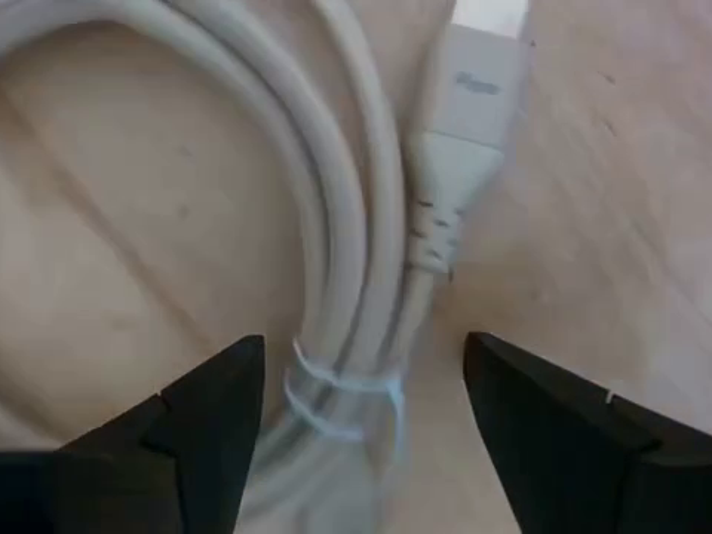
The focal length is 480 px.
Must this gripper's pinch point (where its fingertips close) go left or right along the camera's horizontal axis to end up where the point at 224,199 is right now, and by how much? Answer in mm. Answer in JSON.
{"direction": "left", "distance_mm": 32}

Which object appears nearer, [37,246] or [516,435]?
[516,435]

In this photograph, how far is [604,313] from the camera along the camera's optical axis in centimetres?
11.1

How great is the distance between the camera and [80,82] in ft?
0.34

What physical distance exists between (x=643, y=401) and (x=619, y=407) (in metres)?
0.05

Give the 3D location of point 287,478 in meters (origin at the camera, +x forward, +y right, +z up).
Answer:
(0.118, -0.017, -0.052)

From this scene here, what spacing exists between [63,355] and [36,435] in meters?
0.02

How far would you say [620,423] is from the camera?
0.220 ft

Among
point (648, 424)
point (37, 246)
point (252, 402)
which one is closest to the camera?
point (648, 424)

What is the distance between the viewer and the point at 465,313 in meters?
0.11

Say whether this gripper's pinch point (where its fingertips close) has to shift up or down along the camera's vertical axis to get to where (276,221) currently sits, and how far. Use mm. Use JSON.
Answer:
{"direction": "up", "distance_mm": 29}

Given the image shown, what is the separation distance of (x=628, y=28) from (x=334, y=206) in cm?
6.8

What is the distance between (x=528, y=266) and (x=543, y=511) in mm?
51

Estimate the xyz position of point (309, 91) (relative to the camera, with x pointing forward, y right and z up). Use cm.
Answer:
(9.7, -1.0, 3.6)

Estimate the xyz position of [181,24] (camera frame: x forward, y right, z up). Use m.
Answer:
(0.095, -0.035, 0.049)

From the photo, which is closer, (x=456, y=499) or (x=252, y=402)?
(x=252, y=402)

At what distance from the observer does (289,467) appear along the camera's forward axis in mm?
118

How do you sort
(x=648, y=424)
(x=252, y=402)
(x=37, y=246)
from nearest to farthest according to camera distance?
(x=648, y=424) → (x=252, y=402) → (x=37, y=246)

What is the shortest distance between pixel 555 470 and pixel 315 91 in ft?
0.27

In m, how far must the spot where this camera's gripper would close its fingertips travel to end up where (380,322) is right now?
0.01

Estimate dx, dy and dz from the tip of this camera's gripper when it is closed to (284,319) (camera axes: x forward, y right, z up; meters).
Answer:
(0.004, -0.019, 0.007)

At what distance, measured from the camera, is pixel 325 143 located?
0.10 metres

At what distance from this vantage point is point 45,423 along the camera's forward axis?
4.71 inches

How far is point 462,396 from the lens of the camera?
0.12 metres

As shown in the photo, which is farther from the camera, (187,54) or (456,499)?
(456,499)

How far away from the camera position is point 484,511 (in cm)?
12.1

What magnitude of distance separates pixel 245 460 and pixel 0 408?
0.240ft
